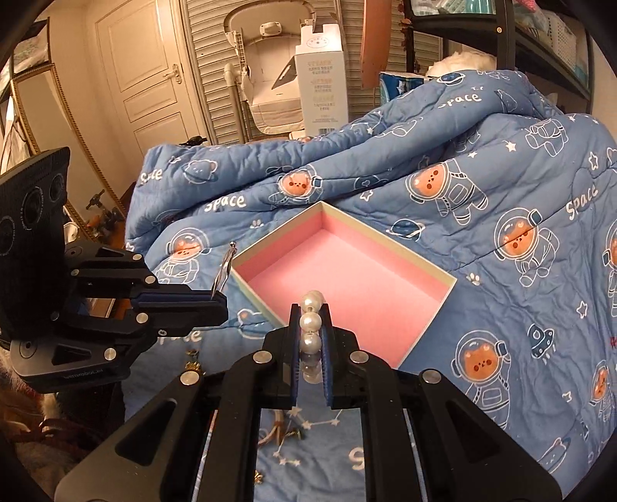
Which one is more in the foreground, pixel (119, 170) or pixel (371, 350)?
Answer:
pixel (371, 350)
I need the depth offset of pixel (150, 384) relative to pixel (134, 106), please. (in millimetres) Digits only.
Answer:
-1227
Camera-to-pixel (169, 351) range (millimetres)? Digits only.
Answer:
221
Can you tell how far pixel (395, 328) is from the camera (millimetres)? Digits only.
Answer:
230
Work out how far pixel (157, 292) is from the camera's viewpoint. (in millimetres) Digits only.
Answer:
114
